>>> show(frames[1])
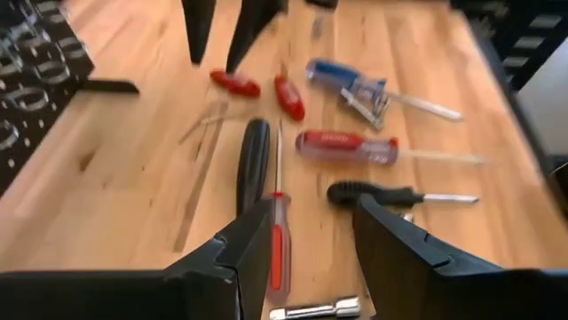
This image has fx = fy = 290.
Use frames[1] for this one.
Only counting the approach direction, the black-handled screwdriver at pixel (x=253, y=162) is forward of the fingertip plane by 172 millimeters.
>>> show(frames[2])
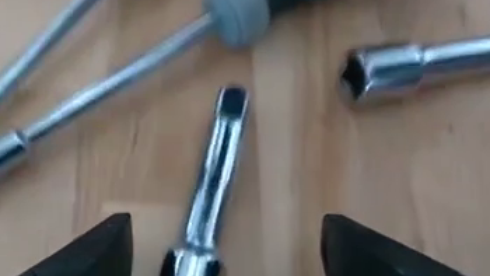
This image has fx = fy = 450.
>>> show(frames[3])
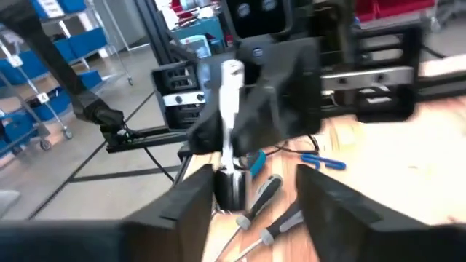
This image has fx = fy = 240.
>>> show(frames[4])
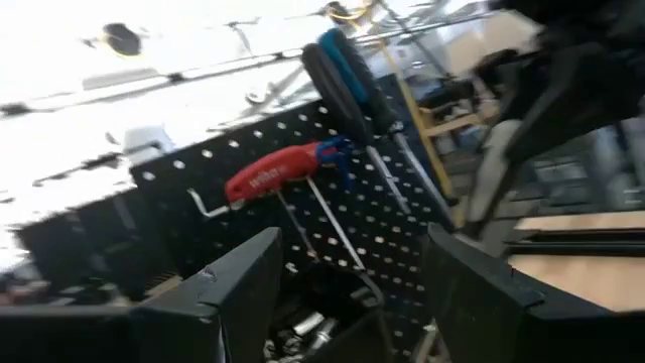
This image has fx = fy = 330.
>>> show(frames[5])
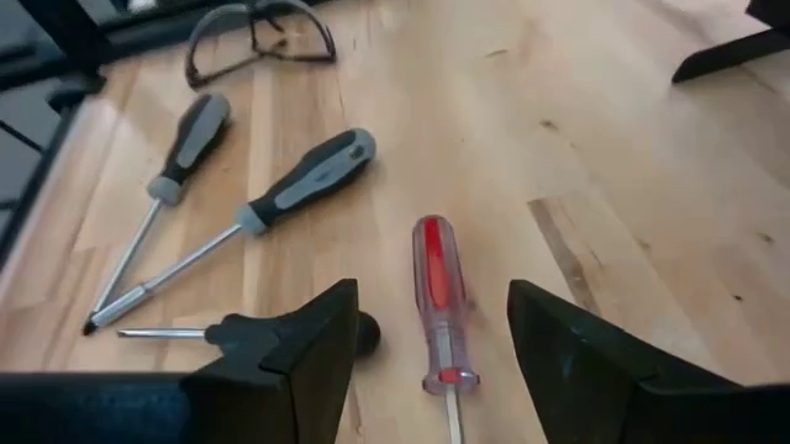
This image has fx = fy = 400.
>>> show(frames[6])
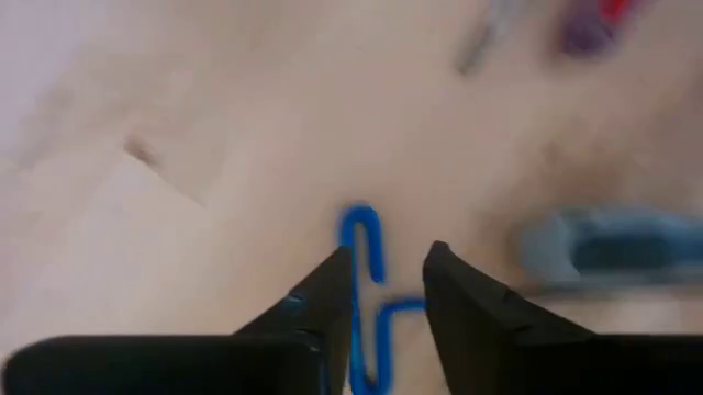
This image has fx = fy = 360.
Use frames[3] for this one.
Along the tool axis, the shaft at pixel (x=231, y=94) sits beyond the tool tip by 22 millimeters.
